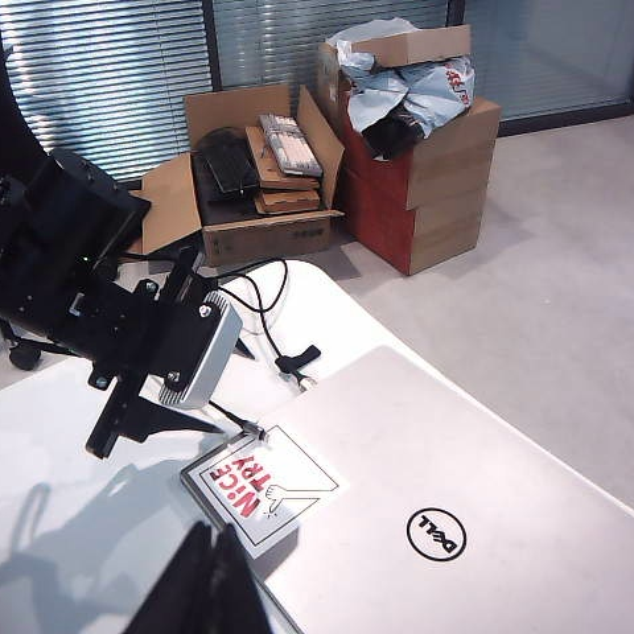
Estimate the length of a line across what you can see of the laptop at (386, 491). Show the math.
Real span ≈ 29.9 cm
Opposite edges: (190, 491), (601, 491)
Apparent span = 601 - 190 = 411 px
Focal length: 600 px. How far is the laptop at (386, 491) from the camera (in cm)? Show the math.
Distance = focal length * real span / apparent span = 600 * 29.9 / 411 = 43.6 cm
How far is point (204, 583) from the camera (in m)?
0.09
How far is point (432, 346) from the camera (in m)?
1.58
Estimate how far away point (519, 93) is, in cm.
246.4
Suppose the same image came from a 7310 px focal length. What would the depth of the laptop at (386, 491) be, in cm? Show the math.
Distance = focal length * real span / apparent span = 7310 * 29.9 / 411 = 531.8 cm
